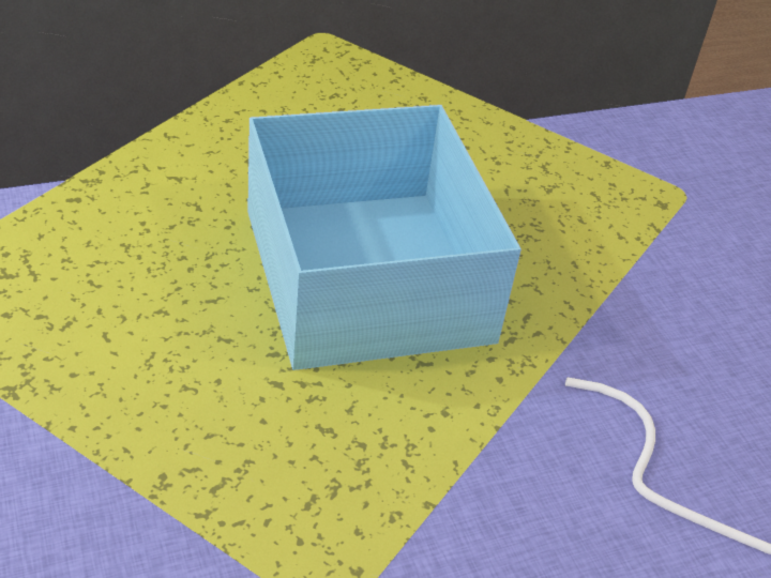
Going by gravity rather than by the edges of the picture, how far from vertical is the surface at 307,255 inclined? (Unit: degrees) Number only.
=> 90
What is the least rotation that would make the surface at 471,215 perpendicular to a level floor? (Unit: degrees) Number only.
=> 0
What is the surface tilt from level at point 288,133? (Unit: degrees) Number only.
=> 90
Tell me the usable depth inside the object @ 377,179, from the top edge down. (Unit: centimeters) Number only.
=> 9.3
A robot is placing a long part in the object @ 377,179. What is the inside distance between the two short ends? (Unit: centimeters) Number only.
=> 18.2
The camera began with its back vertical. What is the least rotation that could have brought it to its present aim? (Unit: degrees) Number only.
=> 42
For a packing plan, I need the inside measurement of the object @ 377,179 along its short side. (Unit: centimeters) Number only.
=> 15.6
